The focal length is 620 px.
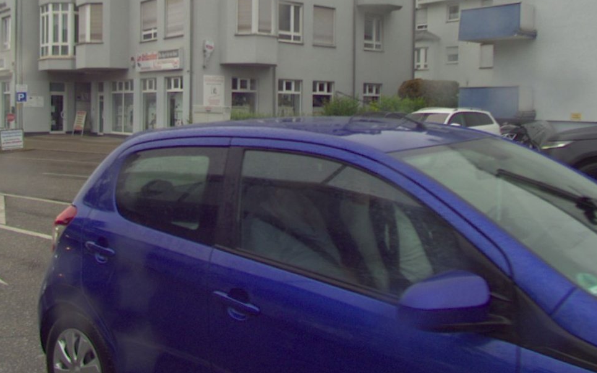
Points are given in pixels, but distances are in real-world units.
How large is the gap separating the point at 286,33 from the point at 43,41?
1154 centimetres

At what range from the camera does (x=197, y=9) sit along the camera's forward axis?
2240 centimetres

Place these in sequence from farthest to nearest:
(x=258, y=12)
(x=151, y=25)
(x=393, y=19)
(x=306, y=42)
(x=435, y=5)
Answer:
(x=435, y=5) > (x=393, y=19) > (x=306, y=42) > (x=151, y=25) > (x=258, y=12)

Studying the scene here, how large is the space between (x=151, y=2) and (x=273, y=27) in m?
5.39

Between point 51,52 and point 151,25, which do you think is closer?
point 151,25

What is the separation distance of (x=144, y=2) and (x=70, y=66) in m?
4.93

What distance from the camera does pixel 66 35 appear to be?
1053 inches

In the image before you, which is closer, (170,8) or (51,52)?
(170,8)

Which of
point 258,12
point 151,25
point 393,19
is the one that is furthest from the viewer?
point 393,19

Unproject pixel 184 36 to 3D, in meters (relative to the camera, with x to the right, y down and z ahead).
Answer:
(-4.36, -5.59, 22.91)

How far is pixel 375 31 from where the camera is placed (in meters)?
30.1

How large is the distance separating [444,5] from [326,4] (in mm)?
17307

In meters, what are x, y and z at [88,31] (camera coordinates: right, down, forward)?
(-9.13, -6.51, 25.55)

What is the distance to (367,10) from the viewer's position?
2900 cm

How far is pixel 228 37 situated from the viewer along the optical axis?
22892 mm

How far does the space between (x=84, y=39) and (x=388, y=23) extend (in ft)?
47.4

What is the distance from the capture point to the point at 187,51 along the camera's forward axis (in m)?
22.8

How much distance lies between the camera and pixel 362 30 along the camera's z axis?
2900 centimetres

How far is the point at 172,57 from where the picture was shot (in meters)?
23.3

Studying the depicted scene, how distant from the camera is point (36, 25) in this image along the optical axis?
92.3 ft

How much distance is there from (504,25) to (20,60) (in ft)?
69.6

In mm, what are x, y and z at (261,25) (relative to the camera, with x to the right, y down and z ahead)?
(-1377, -5968, 23188)

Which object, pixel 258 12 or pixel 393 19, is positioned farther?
pixel 393 19
